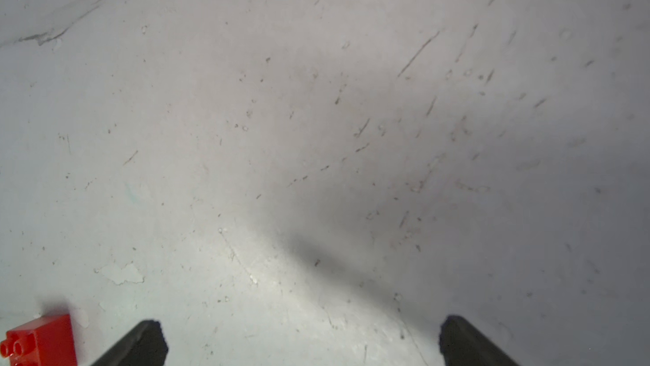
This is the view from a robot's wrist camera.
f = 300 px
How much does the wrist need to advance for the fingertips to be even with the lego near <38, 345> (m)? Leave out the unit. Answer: 0.050
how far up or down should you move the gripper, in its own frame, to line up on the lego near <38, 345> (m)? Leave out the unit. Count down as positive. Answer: 0.080
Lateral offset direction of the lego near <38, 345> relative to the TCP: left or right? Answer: left
